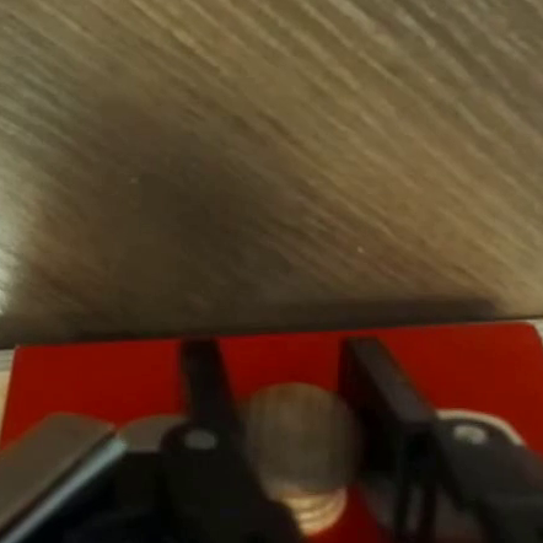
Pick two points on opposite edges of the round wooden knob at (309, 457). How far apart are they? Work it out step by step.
Real size ≈ 2.8 cm
Endpoints: (274, 385), (339, 516)
Size in pixels = √((339 - 274)² + (516 - 385)²) = 146 px
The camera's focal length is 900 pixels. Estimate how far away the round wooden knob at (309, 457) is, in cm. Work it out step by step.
Distance = focal length · real size / size in pixels = 900 · 2.8 / 146 = 17.3 cm
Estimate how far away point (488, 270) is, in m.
0.20
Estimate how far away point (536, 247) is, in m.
0.20
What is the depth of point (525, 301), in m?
0.20
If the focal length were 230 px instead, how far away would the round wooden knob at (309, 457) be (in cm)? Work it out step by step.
Distance = focal length · real size / size in pixels = 230 · 2.8 / 146 = 4.4 cm
